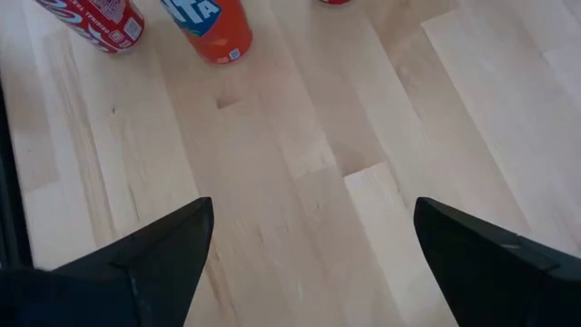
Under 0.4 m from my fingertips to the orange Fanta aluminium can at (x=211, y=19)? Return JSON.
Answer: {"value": true}
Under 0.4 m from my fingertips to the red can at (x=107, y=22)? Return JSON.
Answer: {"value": true}
